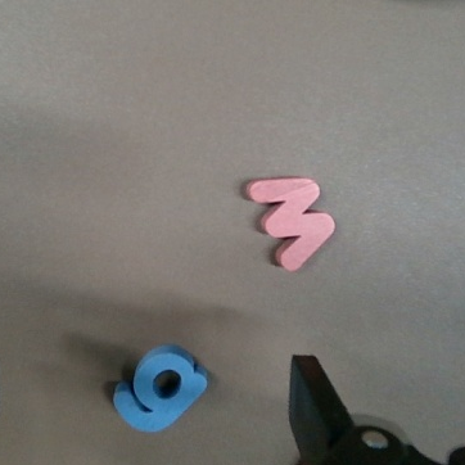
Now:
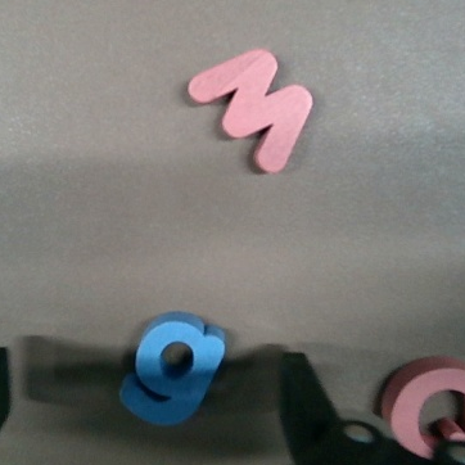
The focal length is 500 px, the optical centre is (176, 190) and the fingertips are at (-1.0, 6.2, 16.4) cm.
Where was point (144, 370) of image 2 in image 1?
[139, 384]
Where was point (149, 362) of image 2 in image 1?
[146, 379]
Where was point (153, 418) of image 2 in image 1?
[135, 422]
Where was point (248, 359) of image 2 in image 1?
[219, 399]
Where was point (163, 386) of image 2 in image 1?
[150, 400]
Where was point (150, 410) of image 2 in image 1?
[134, 416]
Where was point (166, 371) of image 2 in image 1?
[155, 390]
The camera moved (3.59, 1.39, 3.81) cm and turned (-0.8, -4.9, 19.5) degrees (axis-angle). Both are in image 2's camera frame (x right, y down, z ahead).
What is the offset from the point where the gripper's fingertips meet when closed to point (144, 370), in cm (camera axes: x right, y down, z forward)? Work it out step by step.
Match in image 1: (139, 384)
Lens distortion: small
Without the rotation = (139, 384) rotated by (0.8, 4.9, -19.5) degrees = (247, 371)
Shift in x = 247 - 144 = 103 px
Pixels from centre = 247 - 176 = 71 px
Depth = (focal length * move right - pixels from centre * move ahead) / shift = (500 * 3.59 - 71 * 3.81) / 103 = (1795 - 270.51) / 103 = 1524.49 / 103 = 14.8 cm
Right of the camera = (x - centre x) * depth / focal length = (144 - 176) * 14.8 / 500 = -0.9 cm
Down from the camera = (y - centre y) * depth / focal length = (370 - 190) * 14.8 / 500 = 5.3 cm
Offset = (right, down, depth) - fingertips = (-0.9, 5.3, 14.8) - (-1.0, 6.2, 16.4) = (0.1, -0.9, -1.6) cm
Between the fingers? yes
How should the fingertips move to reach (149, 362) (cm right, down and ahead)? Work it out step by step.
Match in image 1: (146, 379)
Lens distortion: small
Without the rotation = (146, 379) rotated by (0.8, 4.9, -19.5) degrees = (252, 364)
Shift in x = 252 - 149 = 103 px
Pixels from centre = 252 - 176 = 76 px
Depth = (focal length * move right - pixels from centre * move ahead) / shift = (500 * 3.59 - 76 * 3.81) / 103 = (1795 - 289.56) / 103 = 1505.44 / 103 = 14.6 cm
Right of the camera = (x - centre x) * depth / focal length = (149 - 176) * 14.6 / 500 = -0.8 cm
Down from the camera = (y - centre y) * depth / focal length = (362 - 190) * 14.6 / 500 = 5.0 cm
Offset = (right, down, depth) - fingertips = (-0.8, 5.0, 14.6) - (-1.0, 6.2, 16.4) = (0.2, -1.2, -1.8) cm
Between the fingers? maybe
